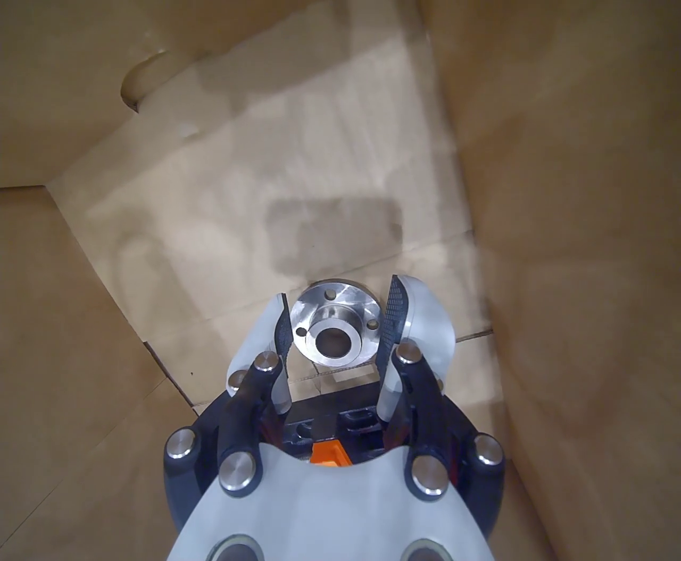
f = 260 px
Of the spot at pixel (x=330, y=125) and the spot at pixel (x=427, y=327), which lies nearer to the camera?
the spot at pixel (x=427, y=327)

How far back from the lens is the spot at pixel (x=306, y=190)? (Unit: centimeters)
13.5 centimeters

Which one is deeper in the image, the spot at pixel (x=112, y=243) or the spot at pixel (x=69, y=455)?
the spot at pixel (x=112, y=243)

How far from the camera would you say the spot at pixel (x=115, y=521) is? (Unit: centimeters)
13.1 centimeters

Find the distance between the spot at pixel (x=306, y=190) and the spot at pixel (x=115, y=521). (Unit: centimeters)
20.9 centimeters

From the camera, how far is the spot at pixel (x=427, y=149)? (Unit: centimeters)
12.3 centimeters

